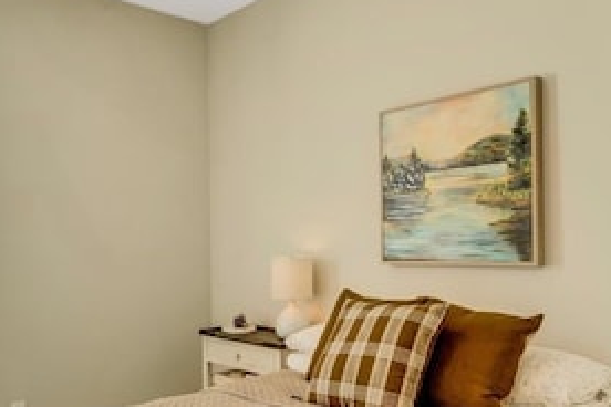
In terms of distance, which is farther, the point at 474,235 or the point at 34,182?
the point at 34,182

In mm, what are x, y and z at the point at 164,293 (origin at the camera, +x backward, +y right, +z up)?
(-3677, -890, -564)

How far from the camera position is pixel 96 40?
3.44 meters

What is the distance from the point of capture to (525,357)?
2.16 metres

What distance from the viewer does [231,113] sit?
3.82m

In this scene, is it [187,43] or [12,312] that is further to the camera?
[187,43]

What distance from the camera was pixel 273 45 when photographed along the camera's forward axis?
3.56 metres

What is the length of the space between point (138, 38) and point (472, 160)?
216 cm

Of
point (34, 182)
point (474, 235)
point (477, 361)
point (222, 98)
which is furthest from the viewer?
point (222, 98)

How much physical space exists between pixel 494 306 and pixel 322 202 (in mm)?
1081

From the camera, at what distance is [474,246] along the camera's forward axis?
2570 mm

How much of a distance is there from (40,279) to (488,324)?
228 centimetres

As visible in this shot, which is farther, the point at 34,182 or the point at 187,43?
the point at 187,43

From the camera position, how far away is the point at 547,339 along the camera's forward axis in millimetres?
2403

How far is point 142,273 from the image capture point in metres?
3.57

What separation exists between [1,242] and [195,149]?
4.52 ft

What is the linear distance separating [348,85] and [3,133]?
179 centimetres

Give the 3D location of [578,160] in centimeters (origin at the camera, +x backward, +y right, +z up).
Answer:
(-237, 99, 15)

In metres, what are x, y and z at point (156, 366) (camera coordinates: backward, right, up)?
(-3.60, -0.93, -1.01)

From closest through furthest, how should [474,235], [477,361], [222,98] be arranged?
[477,361], [474,235], [222,98]

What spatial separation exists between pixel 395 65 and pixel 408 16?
22 centimetres

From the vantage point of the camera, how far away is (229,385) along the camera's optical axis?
7.89ft

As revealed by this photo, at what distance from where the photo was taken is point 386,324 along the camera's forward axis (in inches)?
86.5
